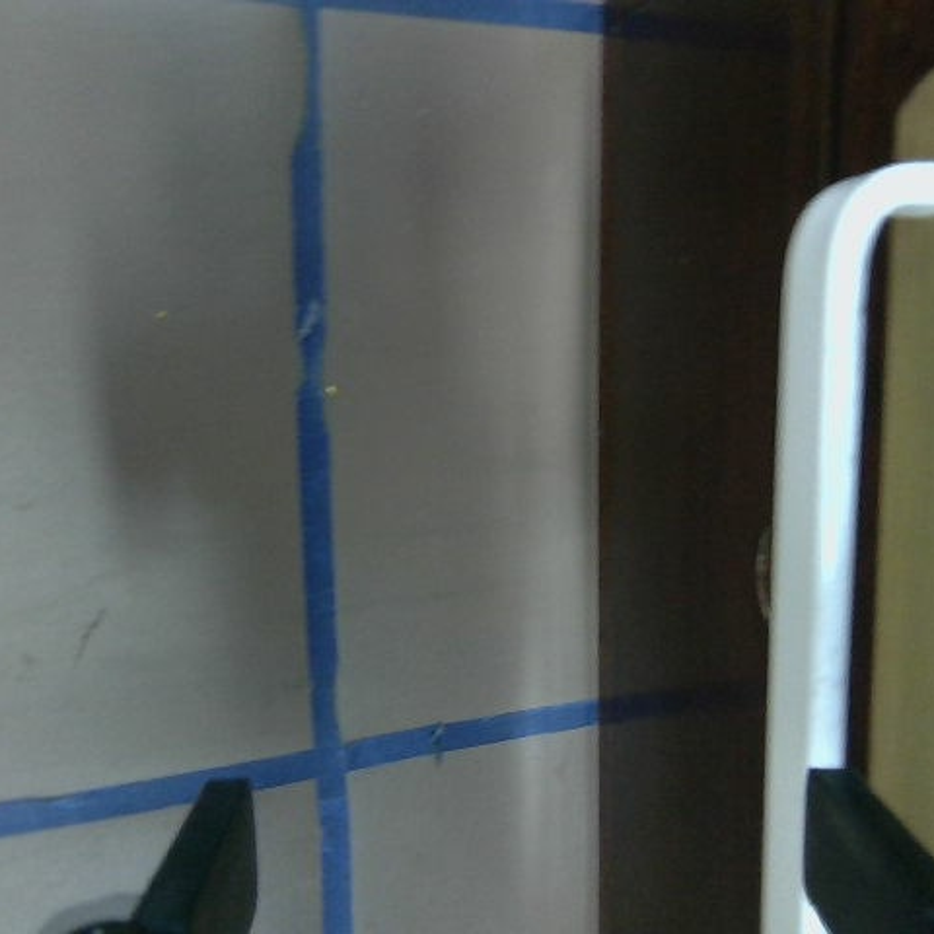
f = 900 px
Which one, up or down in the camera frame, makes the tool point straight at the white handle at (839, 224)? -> up
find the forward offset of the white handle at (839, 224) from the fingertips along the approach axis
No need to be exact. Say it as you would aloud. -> one inch
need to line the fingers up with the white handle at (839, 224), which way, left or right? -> right
